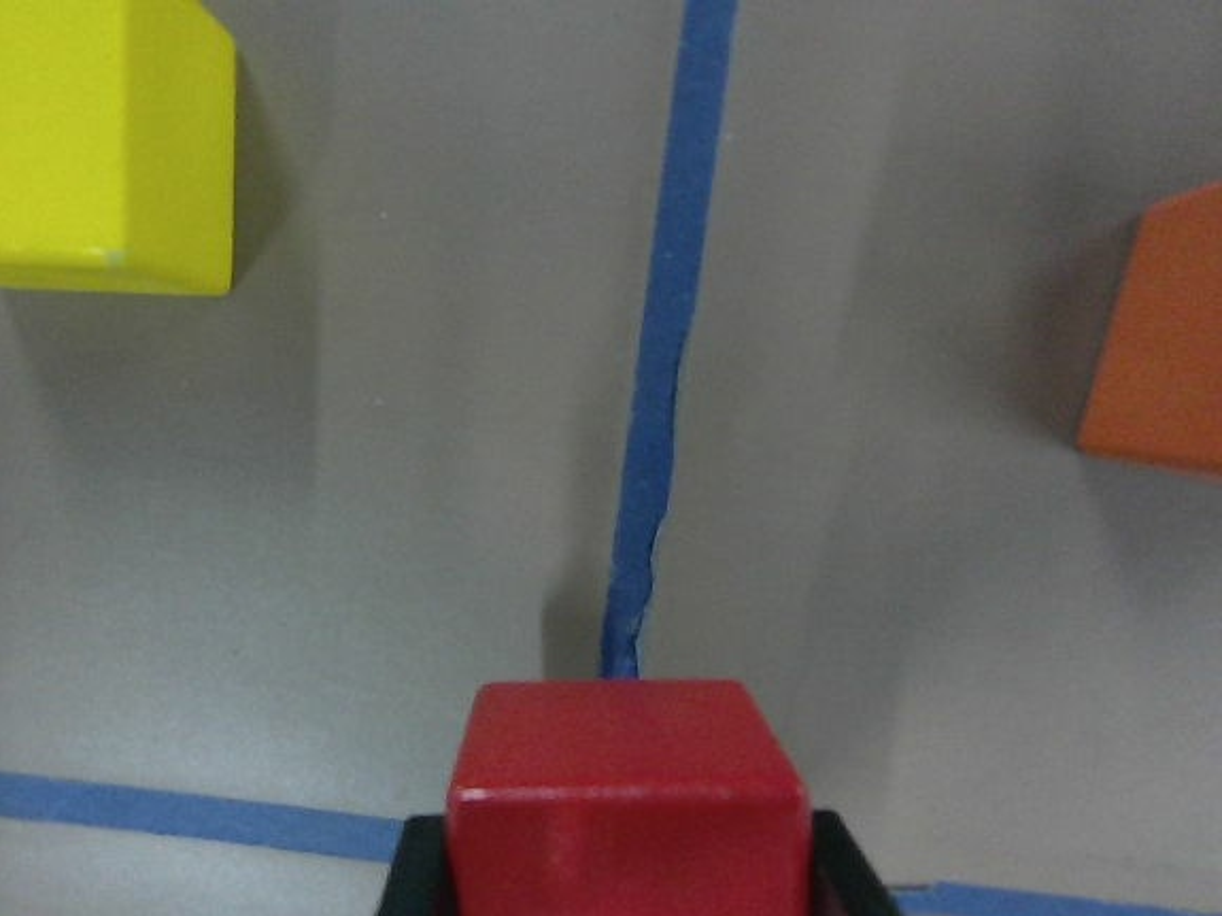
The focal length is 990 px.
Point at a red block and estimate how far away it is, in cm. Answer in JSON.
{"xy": [630, 817], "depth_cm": 13.6}
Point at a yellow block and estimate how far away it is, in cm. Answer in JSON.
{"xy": [47, 139], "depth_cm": 14.5}
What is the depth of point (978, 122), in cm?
18.7
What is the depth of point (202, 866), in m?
0.21
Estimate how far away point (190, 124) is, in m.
0.17
